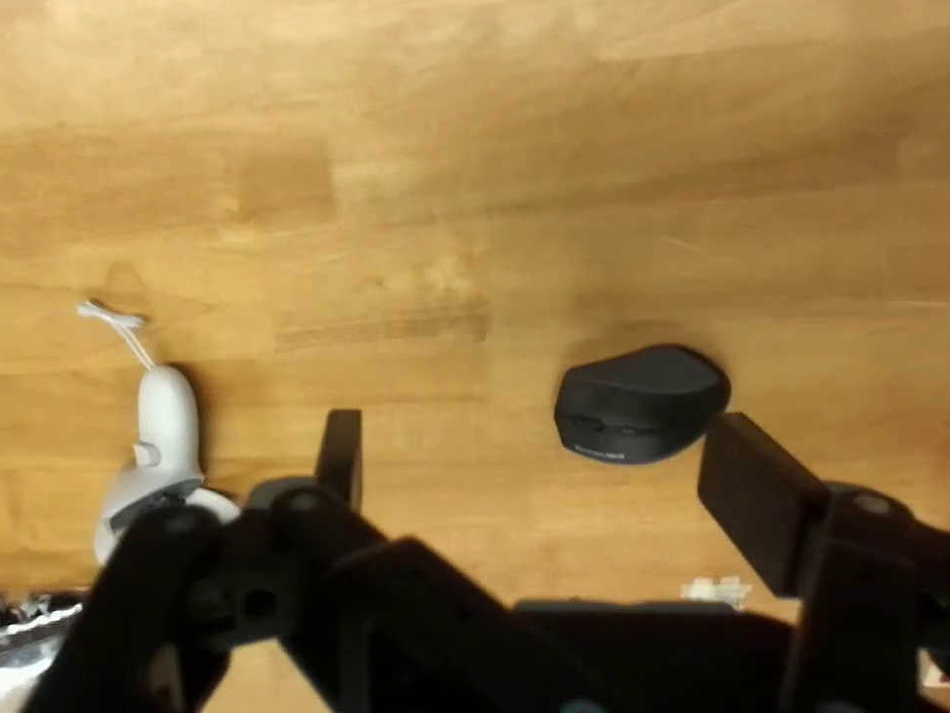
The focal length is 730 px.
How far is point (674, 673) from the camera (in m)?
0.08
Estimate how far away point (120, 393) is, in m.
0.48
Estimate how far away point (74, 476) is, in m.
0.52
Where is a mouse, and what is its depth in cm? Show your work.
Position in the image: (640, 399)
Edge pixels: (557, 429), (729, 383)
Apparent size = sqrt((729 - 557)**2 + (429 - 383)**2) = 178 px
Actual size ~ 10.3 cm
Distance = focal length * actual size / apparent size = 730 * 10.3 / 178 = 42.2 cm
